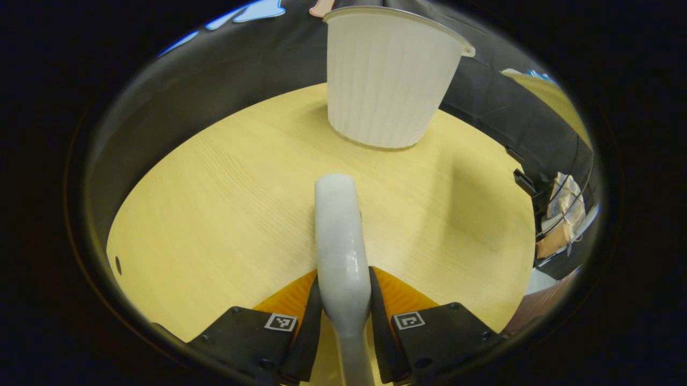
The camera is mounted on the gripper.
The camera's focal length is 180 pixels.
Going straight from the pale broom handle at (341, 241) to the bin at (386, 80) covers 20.0 cm.
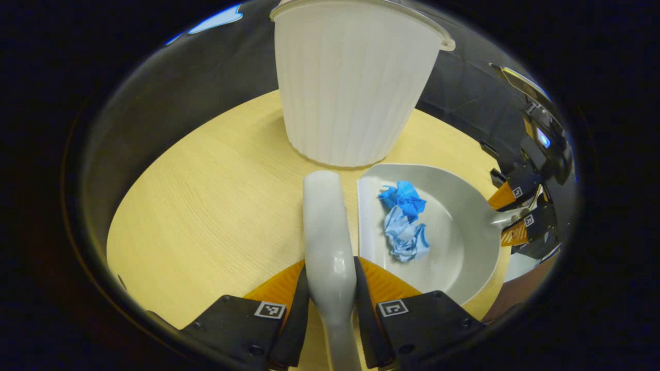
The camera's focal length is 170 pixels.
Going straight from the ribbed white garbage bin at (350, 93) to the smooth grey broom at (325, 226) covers 13.0 cm.
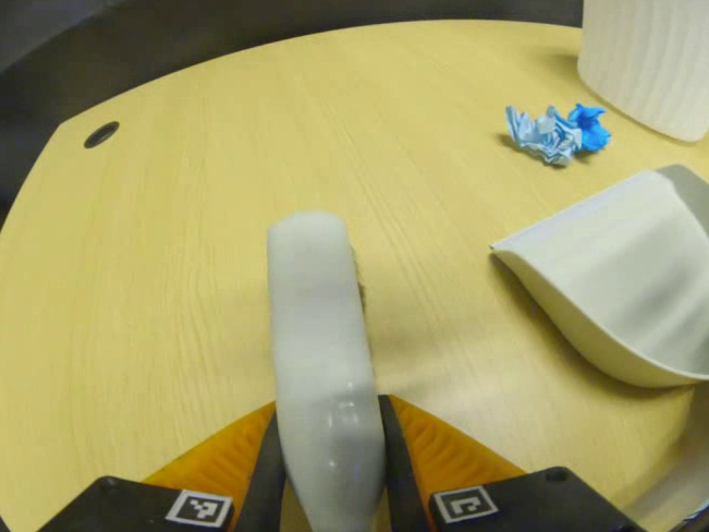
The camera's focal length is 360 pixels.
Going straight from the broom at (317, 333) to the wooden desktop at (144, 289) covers 15.3 cm.
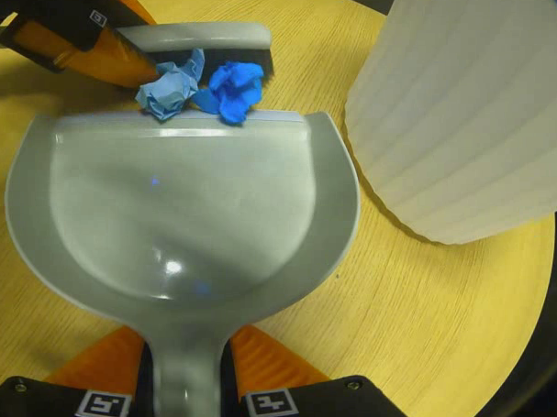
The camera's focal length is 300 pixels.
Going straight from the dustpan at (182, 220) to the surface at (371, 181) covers 13.9 cm.
